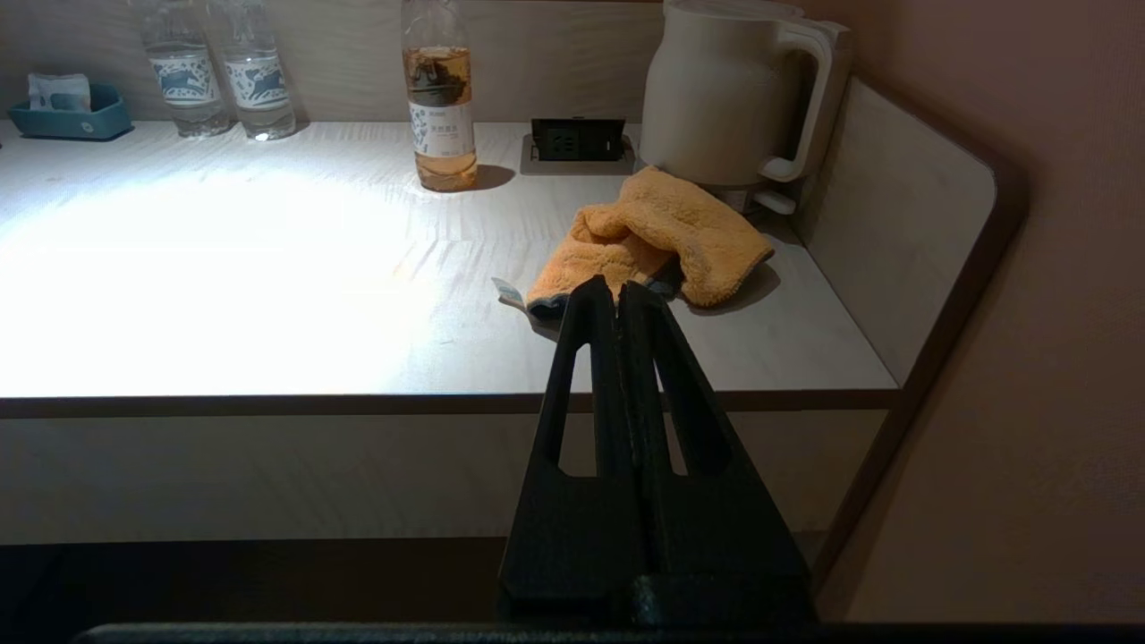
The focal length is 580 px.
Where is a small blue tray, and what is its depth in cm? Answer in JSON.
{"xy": [97, 126], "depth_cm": 68.3}
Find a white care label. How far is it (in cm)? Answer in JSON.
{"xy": [252, 74], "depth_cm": 66.3}
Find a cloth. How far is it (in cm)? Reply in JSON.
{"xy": [665, 222], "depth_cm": 44.3}
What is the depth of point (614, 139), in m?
0.679
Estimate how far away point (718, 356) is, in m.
0.404
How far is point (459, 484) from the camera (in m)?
0.421
